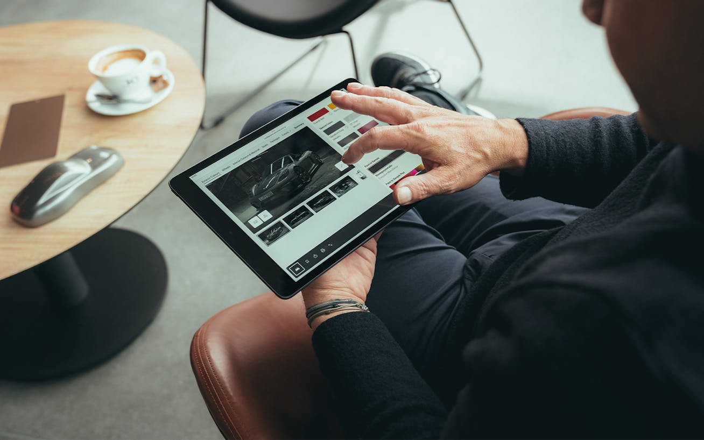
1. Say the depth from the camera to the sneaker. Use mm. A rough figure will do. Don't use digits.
one thousand one hundred three millimetres
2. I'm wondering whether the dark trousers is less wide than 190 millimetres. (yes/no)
no
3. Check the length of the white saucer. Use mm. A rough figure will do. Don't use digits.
one hundred twenty-one millimetres
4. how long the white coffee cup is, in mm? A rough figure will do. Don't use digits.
one hundred five millimetres
